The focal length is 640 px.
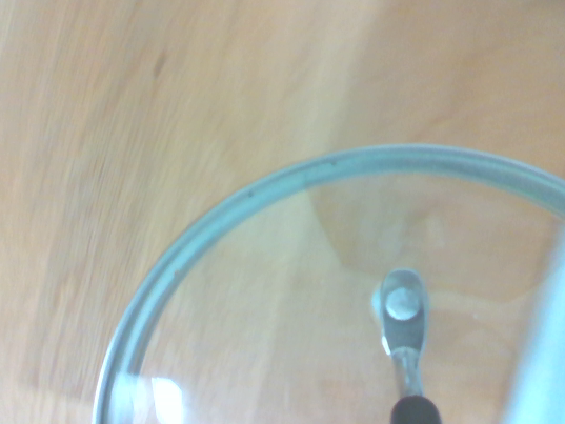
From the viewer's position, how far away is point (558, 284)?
0.26 m

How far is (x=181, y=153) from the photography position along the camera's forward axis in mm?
269

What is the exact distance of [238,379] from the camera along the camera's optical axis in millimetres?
268

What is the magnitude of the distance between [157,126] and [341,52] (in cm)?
8.3

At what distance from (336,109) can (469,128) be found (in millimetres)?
55

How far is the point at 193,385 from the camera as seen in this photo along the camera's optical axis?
0.887 feet

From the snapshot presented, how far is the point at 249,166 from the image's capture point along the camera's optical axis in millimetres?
268

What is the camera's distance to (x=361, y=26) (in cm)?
26.2

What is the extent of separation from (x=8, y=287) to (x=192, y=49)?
12.9cm

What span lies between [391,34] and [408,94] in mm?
25

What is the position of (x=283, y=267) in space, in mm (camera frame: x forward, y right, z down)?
(267, 0, 23)

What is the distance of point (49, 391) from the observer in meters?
0.28

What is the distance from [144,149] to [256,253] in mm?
64

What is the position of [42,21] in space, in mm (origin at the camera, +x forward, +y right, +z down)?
(271, -101, -81)

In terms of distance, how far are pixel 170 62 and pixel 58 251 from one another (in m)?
0.09

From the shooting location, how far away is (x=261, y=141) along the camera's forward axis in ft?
0.88

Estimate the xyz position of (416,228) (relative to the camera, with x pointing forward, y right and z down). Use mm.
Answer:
(263, 55, 7)

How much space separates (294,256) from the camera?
267mm
